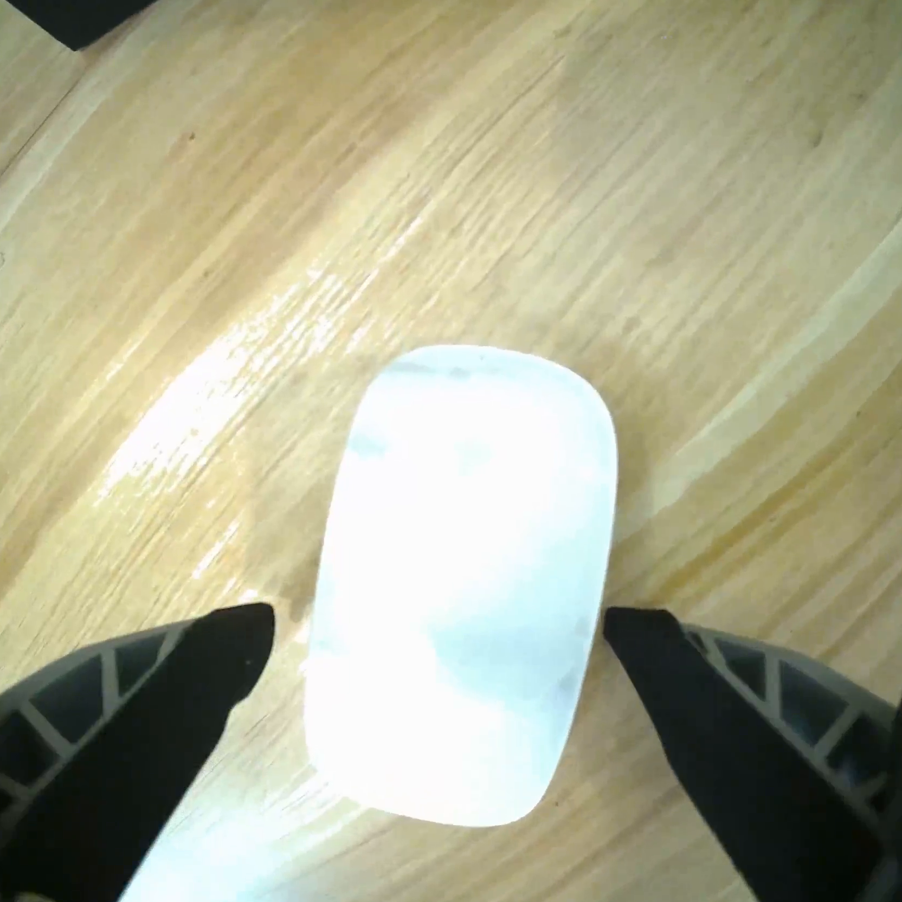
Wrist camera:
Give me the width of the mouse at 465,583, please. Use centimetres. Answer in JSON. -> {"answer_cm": 5.9}
